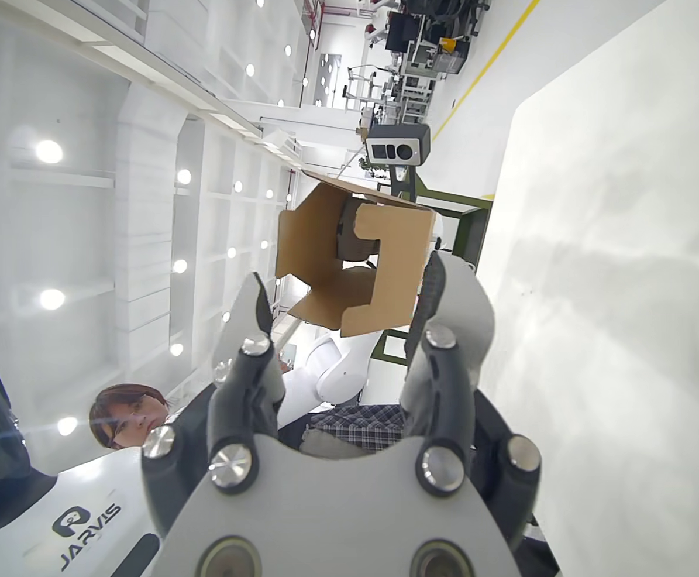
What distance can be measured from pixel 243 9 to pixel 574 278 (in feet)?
21.873

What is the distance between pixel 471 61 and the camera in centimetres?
322.5

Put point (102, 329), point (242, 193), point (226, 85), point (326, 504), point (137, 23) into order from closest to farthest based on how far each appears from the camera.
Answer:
1. point (326, 504)
2. point (137, 23)
3. point (102, 329)
4. point (226, 85)
5. point (242, 193)

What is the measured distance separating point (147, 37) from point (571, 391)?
514.5cm

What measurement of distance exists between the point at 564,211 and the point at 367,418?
0.717 metres

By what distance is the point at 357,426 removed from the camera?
801 mm

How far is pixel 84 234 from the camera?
345.2 centimetres

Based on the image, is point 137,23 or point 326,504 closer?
point 326,504

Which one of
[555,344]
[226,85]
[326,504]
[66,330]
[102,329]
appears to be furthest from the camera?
[226,85]

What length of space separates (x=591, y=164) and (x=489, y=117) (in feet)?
8.933

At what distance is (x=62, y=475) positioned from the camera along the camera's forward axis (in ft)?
1.117

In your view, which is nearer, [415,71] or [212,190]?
[415,71]

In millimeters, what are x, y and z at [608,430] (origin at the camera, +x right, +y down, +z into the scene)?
(252, 139, 258)

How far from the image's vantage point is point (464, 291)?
0.097 meters

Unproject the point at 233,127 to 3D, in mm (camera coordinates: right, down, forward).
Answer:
(-2173, -2979, 4916)

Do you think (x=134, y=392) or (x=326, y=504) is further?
(x=134, y=392)

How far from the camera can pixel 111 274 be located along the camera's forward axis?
3.932 m

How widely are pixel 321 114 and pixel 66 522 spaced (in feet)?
21.267

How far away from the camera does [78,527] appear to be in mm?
258

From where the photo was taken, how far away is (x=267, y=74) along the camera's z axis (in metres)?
5.413

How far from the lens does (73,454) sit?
11.840 feet

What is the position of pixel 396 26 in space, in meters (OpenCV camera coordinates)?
(0.653, -3.646, 3.517)

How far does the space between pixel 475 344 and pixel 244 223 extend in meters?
6.734
